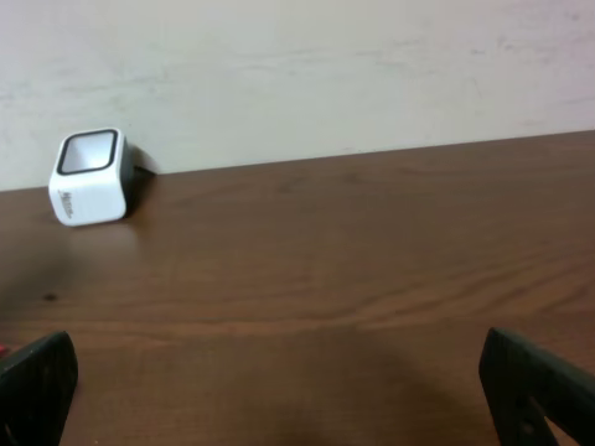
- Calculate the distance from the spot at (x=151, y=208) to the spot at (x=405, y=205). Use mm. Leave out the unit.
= 322
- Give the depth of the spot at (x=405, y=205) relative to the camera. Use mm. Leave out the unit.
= 478
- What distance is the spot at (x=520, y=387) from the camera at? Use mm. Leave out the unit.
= 85
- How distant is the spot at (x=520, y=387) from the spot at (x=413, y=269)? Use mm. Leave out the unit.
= 299
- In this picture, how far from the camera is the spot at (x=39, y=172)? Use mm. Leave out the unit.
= 594
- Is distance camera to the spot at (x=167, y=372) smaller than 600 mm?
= Yes
